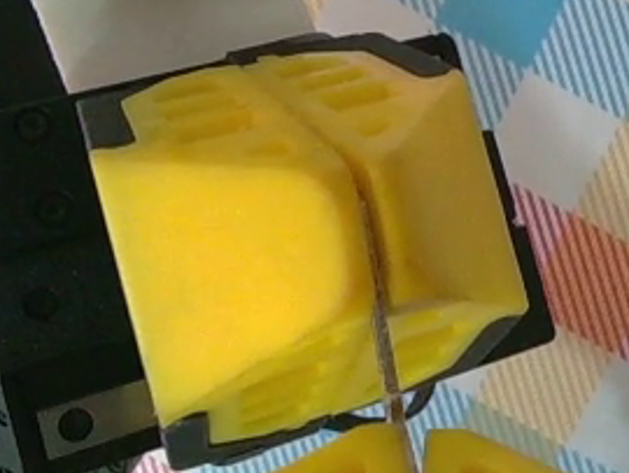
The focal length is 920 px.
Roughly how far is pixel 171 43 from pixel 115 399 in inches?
2.82

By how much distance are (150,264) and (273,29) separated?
0.096 meters

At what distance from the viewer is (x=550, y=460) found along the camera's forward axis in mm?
773

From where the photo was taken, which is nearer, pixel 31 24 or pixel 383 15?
pixel 31 24

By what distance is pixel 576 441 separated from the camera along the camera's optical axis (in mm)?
770

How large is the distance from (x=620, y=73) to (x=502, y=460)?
70.2 centimetres

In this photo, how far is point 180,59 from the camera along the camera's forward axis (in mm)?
193

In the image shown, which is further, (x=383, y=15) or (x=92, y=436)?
(x=383, y=15)

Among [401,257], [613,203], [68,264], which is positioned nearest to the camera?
[401,257]

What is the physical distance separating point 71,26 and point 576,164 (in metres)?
0.615

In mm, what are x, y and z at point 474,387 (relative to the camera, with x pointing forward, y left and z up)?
(775, -135, -125)

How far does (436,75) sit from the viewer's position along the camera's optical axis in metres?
0.128

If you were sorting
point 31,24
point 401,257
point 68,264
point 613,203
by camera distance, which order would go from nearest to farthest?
point 401,257, point 68,264, point 31,24, point 613,203

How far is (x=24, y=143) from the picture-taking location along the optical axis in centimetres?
17.5

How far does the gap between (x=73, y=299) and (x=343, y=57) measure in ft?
0.227

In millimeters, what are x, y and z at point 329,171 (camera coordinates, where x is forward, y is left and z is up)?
(96, -2, 7)

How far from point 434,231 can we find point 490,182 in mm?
20

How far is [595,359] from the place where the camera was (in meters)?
0.759

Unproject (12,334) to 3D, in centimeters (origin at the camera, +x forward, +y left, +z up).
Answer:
(17.7, 5.5, -1.7)

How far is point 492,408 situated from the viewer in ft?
2.545

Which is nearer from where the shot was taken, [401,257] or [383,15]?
[401,257]

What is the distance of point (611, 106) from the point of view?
28.78 inches

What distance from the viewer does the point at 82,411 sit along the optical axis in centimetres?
18.0
